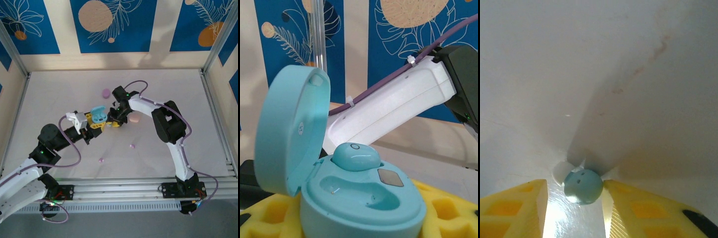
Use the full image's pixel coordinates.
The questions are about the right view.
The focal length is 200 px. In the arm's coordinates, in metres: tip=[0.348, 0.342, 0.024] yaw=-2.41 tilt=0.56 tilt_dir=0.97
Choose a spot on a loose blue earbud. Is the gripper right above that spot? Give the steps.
Loose blue earbud: at (583, 186)
Going straight down, the gripper lands at: (575, 188)
Offset right in the picture: about 0.005 m
Offset up in the picture: about 0.007 m
Picture right, in the arm's axes = (cos(yaw), sin(yaw)) = (cos(-2.41), sin(-2.41)) = (-0.744, -0.668)
Picture up, in the arm's axes = (-sin(yaw), cos(yaw)) = (0.668, -0.744)
Move = offset right * picture right + offset up * picture up = 0.005 * (-0.744, -0.668) + 0.007 * (0.668, -0.744) = (0.001, -0.009) m
New position = tip + move = (0.348, 0.342) + (0.001, -0.009) = (0.349, 0.333) m
Length of the move = sqrt(0.001^2 + (-0.009)^2) = 0.009 m
Lined up (within 0.02 m)? 0.009 < 0.02, so yes
